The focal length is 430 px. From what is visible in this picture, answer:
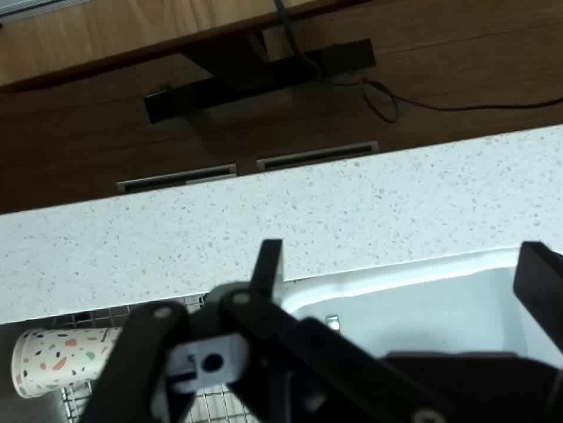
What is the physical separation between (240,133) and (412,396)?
124.5cm

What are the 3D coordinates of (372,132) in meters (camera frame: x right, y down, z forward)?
(0.262, -0.226, 1.227)

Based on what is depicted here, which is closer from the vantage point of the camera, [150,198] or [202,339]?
[202,339]

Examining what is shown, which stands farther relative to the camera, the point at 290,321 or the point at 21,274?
the point at 21,274

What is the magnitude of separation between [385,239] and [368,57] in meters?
0.89

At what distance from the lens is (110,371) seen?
9.2cm

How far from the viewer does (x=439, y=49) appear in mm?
1169

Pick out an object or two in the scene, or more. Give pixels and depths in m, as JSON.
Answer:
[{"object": "spotted cup", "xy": [61, 359], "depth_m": 0.580}]

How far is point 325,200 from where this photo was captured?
37.6 centimetres

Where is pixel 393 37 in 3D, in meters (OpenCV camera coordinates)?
(0.310, -0.482, 1.183)

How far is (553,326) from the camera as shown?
12.9cm

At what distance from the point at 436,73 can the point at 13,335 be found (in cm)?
111.5

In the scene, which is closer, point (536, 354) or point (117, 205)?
point (117, 205)

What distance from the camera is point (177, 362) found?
10.0 centimetres

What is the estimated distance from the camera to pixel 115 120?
1408mm

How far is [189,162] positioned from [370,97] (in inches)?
23.22

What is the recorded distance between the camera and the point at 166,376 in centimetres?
9.3

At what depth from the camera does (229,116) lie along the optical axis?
127.9cm
